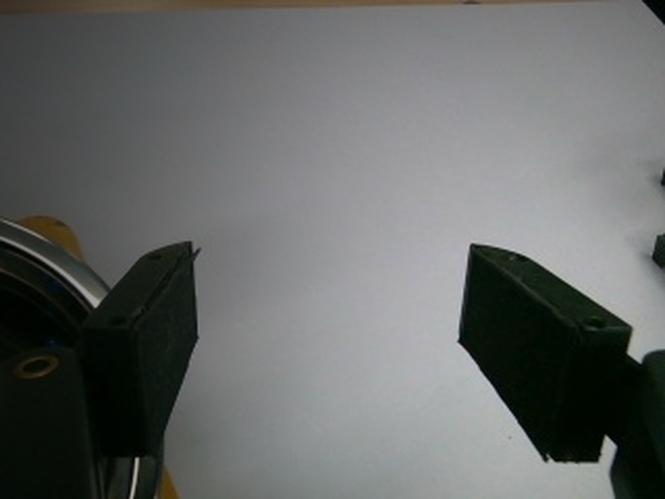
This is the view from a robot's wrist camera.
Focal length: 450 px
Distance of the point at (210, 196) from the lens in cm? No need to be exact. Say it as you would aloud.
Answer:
twenty-one centimetres
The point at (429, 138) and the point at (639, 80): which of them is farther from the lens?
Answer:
the point at (639, 80)
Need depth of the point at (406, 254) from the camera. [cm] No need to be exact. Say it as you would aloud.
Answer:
twenty-four centimetres
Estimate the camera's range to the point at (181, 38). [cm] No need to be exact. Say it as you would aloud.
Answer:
twenty-five centimetres
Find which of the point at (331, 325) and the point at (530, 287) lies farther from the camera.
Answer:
the point at (331, 325)
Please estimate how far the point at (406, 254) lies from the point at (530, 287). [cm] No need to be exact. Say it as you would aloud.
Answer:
sixteen centimetres
